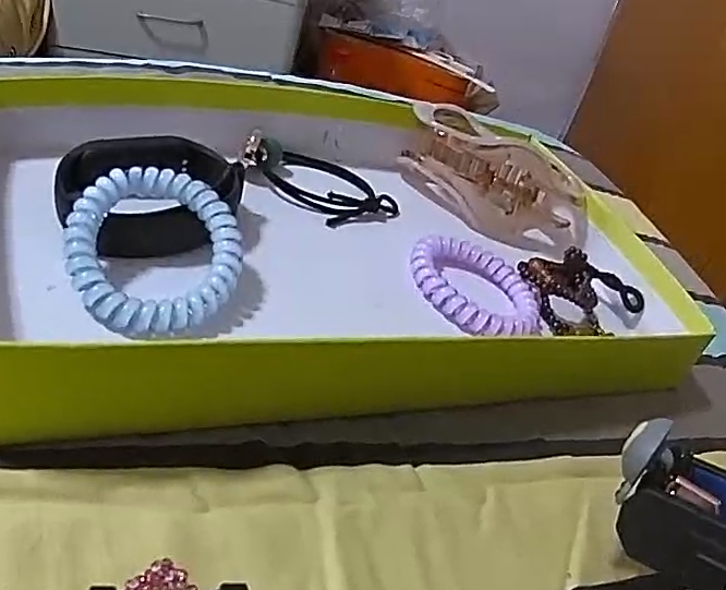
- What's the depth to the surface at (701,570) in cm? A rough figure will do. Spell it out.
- thirteen centimetres
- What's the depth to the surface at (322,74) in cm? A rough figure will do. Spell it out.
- one hundred twenty centimetres
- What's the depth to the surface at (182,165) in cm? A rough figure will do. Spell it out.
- twenty-four centimetres
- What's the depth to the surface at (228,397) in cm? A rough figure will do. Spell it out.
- sixteen centimetres
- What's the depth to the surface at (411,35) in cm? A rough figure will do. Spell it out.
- one hundred thirty-one centimetres
